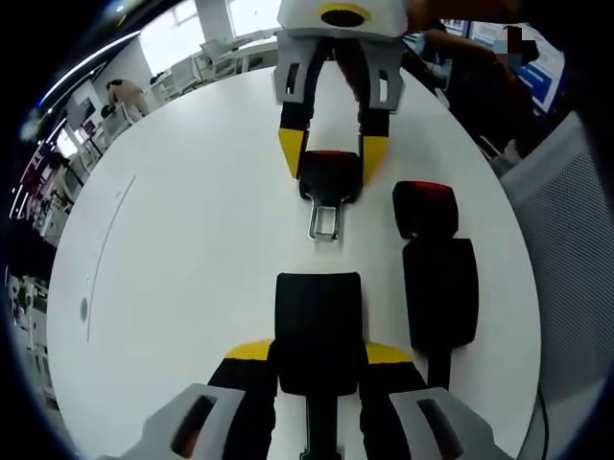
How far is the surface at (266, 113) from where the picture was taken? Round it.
about 26 centimeters
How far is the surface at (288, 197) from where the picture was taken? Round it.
about 18 centimeters
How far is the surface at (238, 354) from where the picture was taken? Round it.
about 8 centimeters
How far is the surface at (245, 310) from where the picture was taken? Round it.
about 14 centimeters
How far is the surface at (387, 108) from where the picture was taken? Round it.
about 13 centimeters
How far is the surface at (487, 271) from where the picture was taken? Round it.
about 14 centimeters
